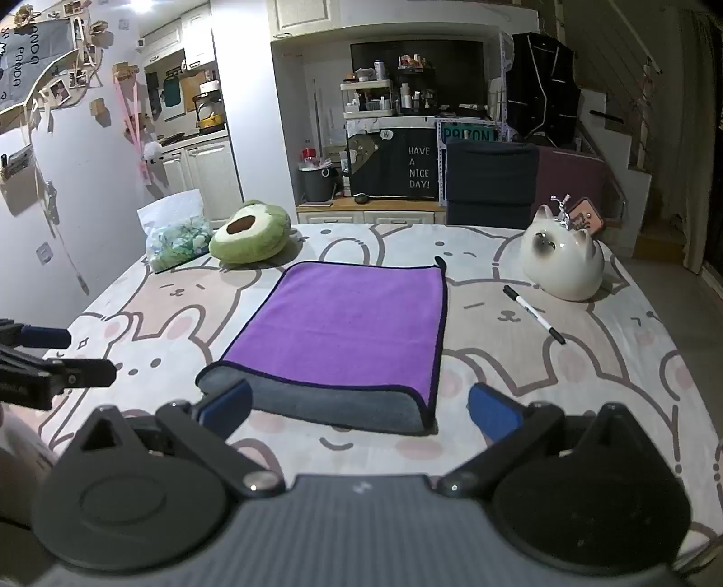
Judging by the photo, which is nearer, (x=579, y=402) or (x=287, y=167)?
(x=579, y=402)

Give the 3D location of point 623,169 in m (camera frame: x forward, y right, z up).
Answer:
(1.601, 1.764, 0.930)

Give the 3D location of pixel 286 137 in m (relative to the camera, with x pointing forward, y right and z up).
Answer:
(2.074, -0.514, 1.177)

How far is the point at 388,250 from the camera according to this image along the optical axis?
2.167 feet

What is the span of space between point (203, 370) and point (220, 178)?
7.797ft

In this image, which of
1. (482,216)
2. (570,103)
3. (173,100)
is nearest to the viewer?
(482,216)

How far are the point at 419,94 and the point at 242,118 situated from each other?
47.70 inches

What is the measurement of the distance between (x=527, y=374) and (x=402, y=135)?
1996mm

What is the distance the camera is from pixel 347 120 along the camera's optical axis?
6.576 feet

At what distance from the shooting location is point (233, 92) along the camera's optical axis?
6.120 ft

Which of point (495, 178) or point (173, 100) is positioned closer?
point (495, 178)

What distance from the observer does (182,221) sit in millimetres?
708

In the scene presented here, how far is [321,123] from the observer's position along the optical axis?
2.35m

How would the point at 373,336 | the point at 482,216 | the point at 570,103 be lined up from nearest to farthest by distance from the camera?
the point at 373,336, the point at 482,216, the point at 570,103

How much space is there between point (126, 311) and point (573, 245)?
2.774 ft

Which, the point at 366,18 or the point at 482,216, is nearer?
the point at 482,216

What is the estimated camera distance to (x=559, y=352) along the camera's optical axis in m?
0.40

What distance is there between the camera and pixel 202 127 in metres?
2.12

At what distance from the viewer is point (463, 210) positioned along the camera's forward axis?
128.5 cm

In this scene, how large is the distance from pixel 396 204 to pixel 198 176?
62.64 inches

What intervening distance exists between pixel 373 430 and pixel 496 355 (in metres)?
0.19

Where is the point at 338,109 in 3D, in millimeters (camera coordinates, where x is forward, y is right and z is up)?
(2280, -173, 1532)

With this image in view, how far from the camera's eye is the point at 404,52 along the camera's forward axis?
186.0cm
